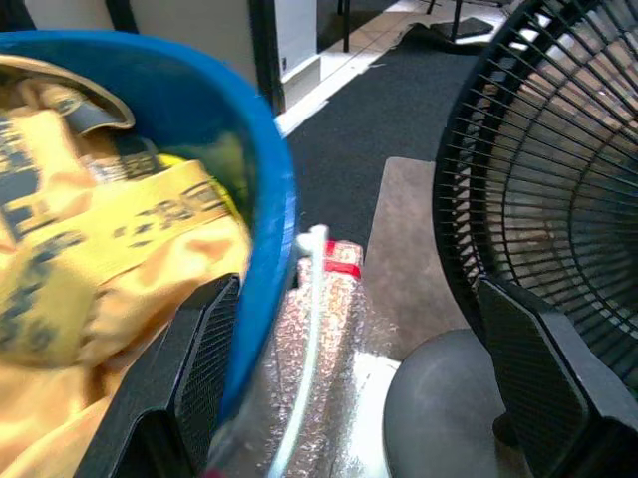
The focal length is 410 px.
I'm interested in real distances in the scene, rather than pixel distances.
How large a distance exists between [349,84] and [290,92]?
0.218 m

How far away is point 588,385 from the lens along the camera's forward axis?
68mm

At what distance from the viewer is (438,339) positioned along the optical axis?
634 mm

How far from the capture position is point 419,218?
33.48 inches

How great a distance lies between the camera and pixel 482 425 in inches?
20.94

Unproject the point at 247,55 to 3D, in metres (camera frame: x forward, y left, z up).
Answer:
(1.006, 0.177, 0.447)

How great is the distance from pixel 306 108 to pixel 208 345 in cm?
113.7

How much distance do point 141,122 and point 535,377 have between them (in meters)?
0.254

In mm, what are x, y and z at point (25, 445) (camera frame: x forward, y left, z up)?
(113, 82, -59)

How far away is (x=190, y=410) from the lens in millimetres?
73

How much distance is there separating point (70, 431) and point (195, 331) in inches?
2.25

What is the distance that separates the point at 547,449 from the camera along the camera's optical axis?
75mm

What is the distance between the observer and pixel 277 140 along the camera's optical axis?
17.7cm

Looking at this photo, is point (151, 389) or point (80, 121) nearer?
point (151, 389)

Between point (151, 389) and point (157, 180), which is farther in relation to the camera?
point (157, 180)

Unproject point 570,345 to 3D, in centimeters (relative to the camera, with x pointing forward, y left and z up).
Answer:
(7.6, -4.7, -2.1)

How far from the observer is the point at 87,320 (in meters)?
0.125

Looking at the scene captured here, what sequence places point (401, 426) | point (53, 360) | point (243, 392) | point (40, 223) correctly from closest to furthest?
point (243, 392) < point (53, 360) < point (40, 223) < point (401, 426)

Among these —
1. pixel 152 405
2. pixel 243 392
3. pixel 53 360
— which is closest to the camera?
pixel 152 405

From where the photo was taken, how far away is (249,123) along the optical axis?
7.35 inches

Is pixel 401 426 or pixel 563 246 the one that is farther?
pixel 401 426

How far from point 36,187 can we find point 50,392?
0.341 ft
